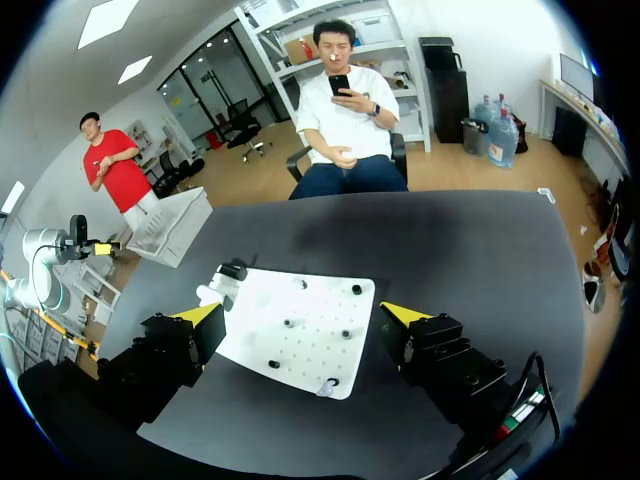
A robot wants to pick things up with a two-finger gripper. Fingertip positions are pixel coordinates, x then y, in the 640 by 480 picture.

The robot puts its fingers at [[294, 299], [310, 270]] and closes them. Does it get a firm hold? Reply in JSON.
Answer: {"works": true}

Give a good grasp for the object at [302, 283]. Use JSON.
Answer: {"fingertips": [[291, 295], [309, 273]]}

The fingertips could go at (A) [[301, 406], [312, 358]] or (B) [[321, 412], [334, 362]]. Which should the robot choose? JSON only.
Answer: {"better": "B", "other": "misses"}

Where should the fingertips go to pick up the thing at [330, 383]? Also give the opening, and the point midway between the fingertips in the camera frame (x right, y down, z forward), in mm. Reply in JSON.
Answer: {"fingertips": [[315, 382], [345, 392]], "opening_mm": 37, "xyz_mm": [24, 172, 189]}

